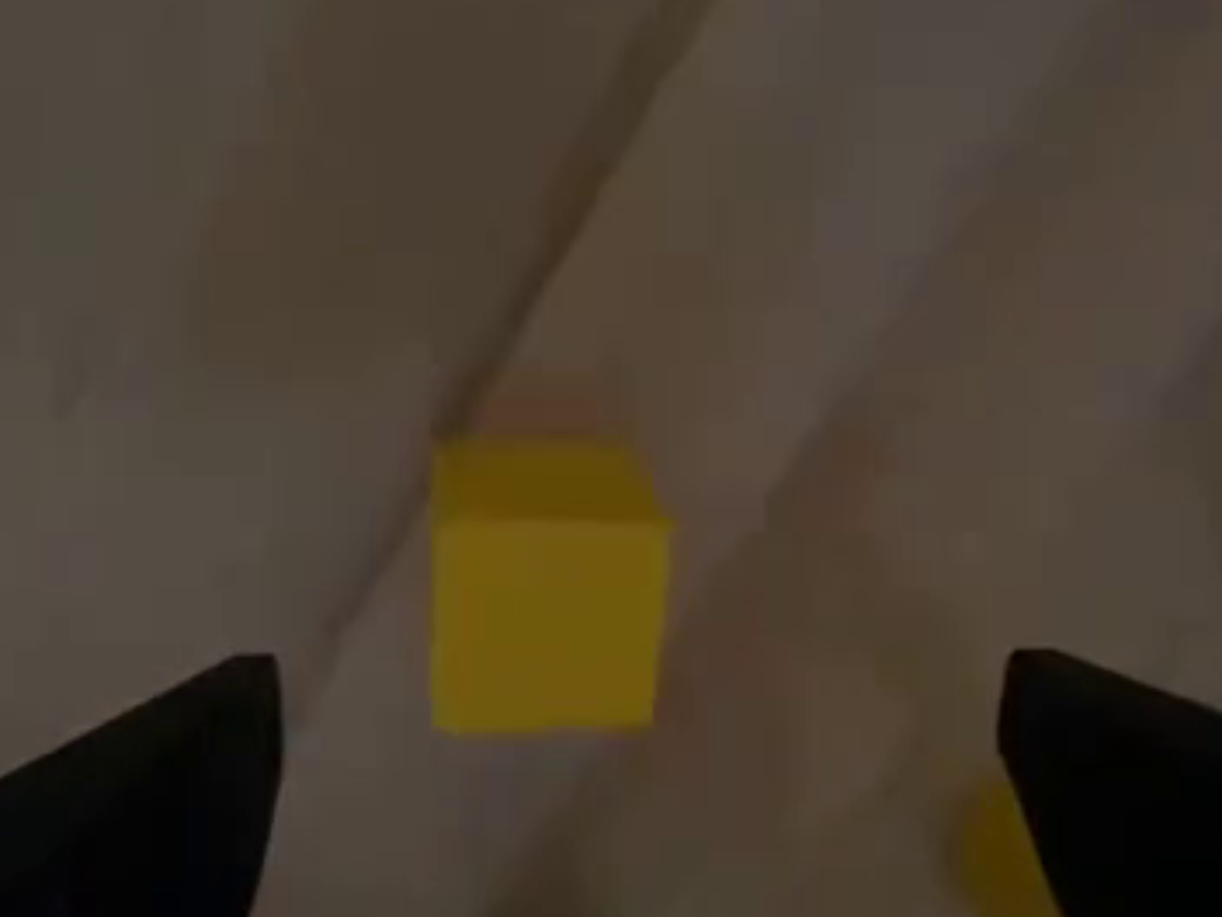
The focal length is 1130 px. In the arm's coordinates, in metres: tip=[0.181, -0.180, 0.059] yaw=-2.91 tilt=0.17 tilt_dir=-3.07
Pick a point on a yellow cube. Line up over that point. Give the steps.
Yellow cube: at (553, 529)
Going straight down, the gripper lands at: (592, 566)
Gap right in the image ≈ -0.005 m
Gap up in the image ≈ 0.005 m
Image right, in the arm's axes = (cos(yaw), sin(yaw)) = (cos(-2.91), sin(-2.91)) = (-0.973, -0.230)
Image up, in the arm's axes = (-sin(yaw), cos(yaw)) = (0.230, -0.973)
Move = gap right · image right + gap up · image up = -0.005 · (-0.973, -0.230) + 0.005 · (0.230, -0.973) = (0.006, -0.004) m
Goal = tip + move = (0.181, -0.180) + (0.006, -0.004) = (0.187, -0.184) m
Distance to move = √(0.006² + (-0.004)²) = 0.007 m
Lined up to begin with (within 0.02 m)? 0.007 < 0.02, so yes
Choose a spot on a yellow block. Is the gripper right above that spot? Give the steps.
Yellow block: at (1001, 866)
Going straight down, the gripper lands at: (592, 566)
Gap right in the image ≈ 0.077 m
Gap up in the image ≈ -0.071 m
Image right, in the arm's axes = (cos(yaw), sin(yaw)) = (cos(-2.91), sin(-2.91)) = (-0.973, -0.230)
Image up, in the arm's axes = (-sin(yaw), cos(yaw)) = (0.230, -0.973)
Move = gap right · image right + gap up · image up = 0.077 · (-0.973, -0.230) + (-0.071) · (0.230, -0.973) = (-0.091, 0.051) m
Goal = tip + move = (0.181, -0.180) + (-0.091, 0.051) = (0.090, -0.129) m
Distance to move = √((-0.091)² + 0.051²) = 0.104 m
Lined up (within 0.02 m)? 0.104 ≥ 0.02, so no
